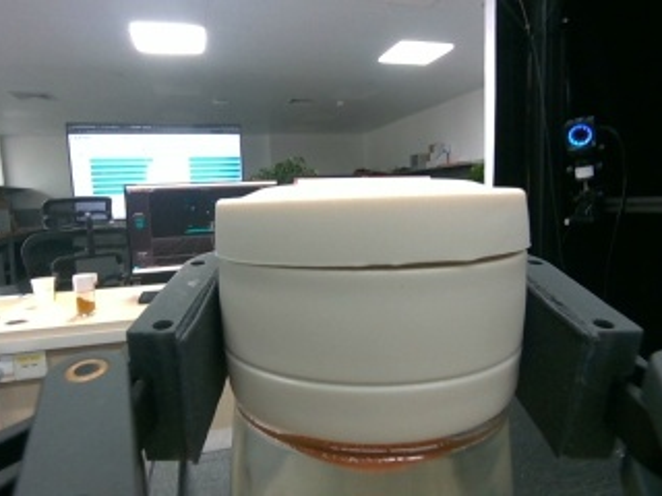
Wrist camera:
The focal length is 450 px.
Comparing the white-capped jar near (369,311) with the spot at pixel (77,162), the object at greater depth is the spot at pixel (77,162).
As for the spot at pixel (596,139) and the spot at pixel (44,162), the farther away is the spot at pixel (44,162).
The spot at pixel (623,406) has a depth from the camera of 0.069 m.
Judging by eye, the spot at pixel (416,234) is 0.063 m from the camera.
